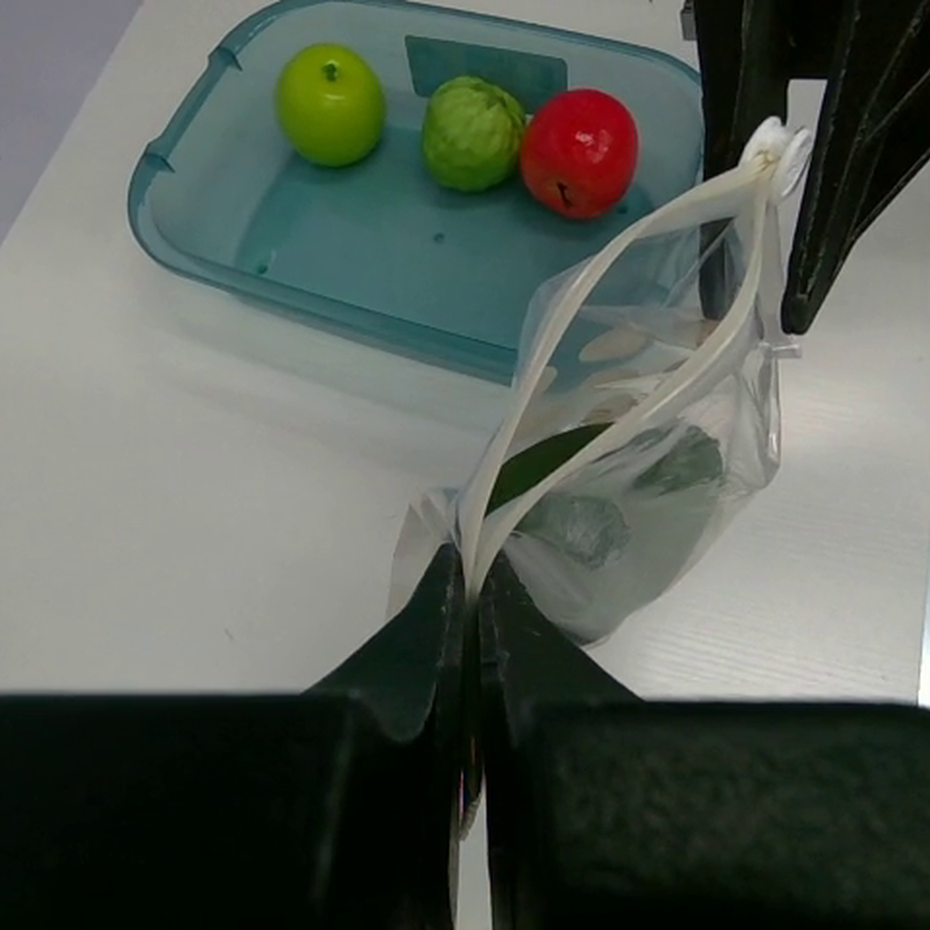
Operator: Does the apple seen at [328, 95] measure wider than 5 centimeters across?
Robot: Yes
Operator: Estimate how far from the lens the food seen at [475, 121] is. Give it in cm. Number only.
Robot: 49
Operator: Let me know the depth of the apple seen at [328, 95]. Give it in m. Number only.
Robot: 0.52
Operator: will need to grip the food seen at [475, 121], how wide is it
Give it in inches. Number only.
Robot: 3
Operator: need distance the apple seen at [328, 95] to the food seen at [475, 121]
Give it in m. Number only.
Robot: 0.11
